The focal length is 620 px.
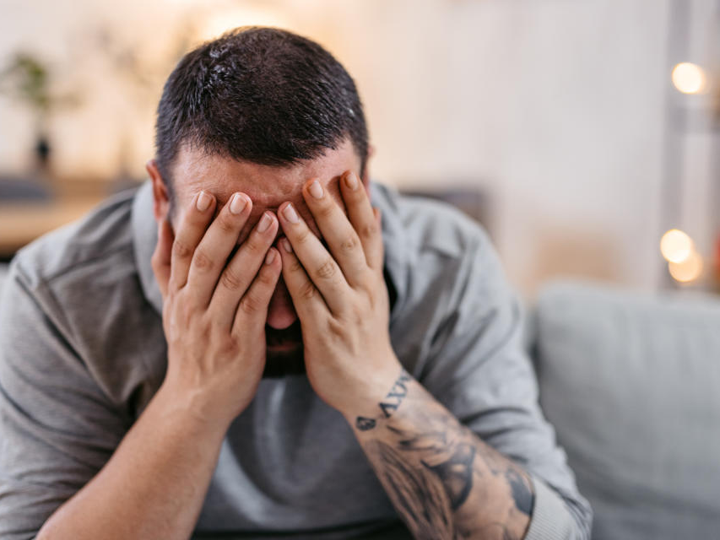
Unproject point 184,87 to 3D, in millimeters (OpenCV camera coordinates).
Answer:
(-189, -197, 675)

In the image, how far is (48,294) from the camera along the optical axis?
753 mm

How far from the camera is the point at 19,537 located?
68 centimetres

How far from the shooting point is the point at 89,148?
280 centimetres

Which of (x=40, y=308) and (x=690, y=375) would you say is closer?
(x=40, y=308)

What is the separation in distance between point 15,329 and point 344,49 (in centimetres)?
250

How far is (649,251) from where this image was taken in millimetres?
2464

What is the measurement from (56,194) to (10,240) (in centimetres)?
51

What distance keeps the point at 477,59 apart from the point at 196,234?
2.27 m

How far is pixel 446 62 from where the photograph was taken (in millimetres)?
2713

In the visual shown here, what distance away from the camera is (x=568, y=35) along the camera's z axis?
8.11ft

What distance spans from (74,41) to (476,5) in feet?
5.65

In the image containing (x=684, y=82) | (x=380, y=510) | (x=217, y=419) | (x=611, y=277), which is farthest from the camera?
(x=611, y=277)

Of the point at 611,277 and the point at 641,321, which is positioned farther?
the point at 611,277

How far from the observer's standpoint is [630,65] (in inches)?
94.2

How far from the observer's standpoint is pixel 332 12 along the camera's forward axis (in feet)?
9.59

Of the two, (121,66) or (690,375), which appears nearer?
(690,375)

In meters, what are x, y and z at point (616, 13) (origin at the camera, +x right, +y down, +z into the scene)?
(1.00, -1.00, 2.39)

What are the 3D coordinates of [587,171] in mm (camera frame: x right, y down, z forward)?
(936, -404, 2532)

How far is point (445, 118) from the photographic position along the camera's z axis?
9.07 feet

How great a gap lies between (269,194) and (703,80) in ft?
6.20

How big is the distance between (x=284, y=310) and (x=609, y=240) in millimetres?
2153

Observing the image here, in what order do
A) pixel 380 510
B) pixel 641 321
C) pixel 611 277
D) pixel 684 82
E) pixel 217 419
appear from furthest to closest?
pixel 611 277
pixel 684 82
pixel 641 321
pixel 380 510
pixel 217 419
